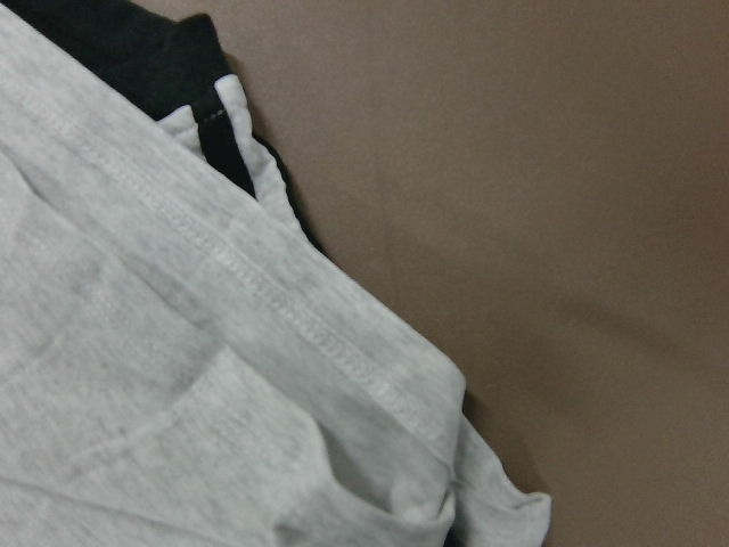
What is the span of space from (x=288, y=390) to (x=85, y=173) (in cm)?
9.3

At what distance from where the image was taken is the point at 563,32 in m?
0.156

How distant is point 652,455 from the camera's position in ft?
0.489

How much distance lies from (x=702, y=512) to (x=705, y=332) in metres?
0.051

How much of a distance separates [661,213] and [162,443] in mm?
161

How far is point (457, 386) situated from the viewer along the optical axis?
0.494 feet

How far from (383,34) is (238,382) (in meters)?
0.114

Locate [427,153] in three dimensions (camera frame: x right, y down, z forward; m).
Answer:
(0.019, -0.036, 0.158)

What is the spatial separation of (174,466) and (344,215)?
91 millimetres

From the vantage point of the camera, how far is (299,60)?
6.40 inches

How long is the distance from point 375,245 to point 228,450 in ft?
0.245

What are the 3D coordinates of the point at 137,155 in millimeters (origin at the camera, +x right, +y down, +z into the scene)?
(-71, -36, 164)

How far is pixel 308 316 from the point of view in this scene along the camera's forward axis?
157 millimetres

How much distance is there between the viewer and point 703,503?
14.7 centimetres

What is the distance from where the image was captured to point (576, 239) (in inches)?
6.04

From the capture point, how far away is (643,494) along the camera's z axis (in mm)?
149

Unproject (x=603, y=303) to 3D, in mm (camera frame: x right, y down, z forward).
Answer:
(68, 9, 152)

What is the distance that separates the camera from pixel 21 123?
169 mm
